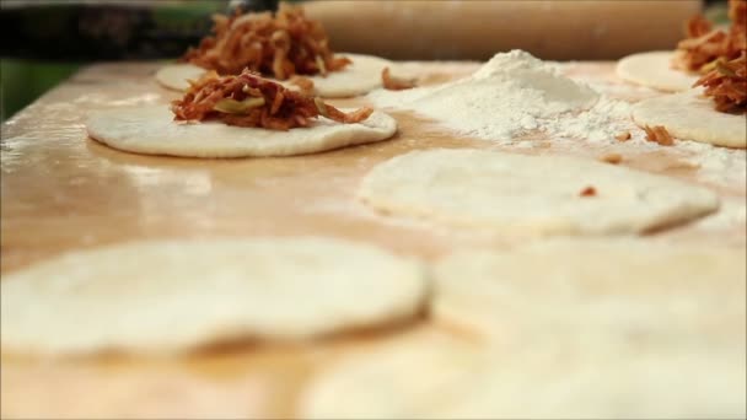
What's the distance between the pile of white flour at (515,102) and the raw dough round at (531,193)? Answer in a sentence.

The Euclidean distance from the pile of white flour at (515,102) to the raw dough round at (531,193) measures 145 millimetres.

Is the pile of white flour in excess of 1000 millimetres from the lens? Answer yes or no.

No.

In the actual world, the browned shredded filling at (254,105) is how far from the spot at (277,210)? Answer in a sentence.

The estimated distance from the spot at (277,210) to the browned shredded filling at (254,105) is 95 millimetres.

From the camera's point of view, which is nearer: the raw dough round at (531,193) or the browned shredded filling at (254,105)? Answer in a sentence.

Measured from the camera, the closer of the raw dough round at (531,193) and the browned shredded filling at (254,105) is the raw dough round.

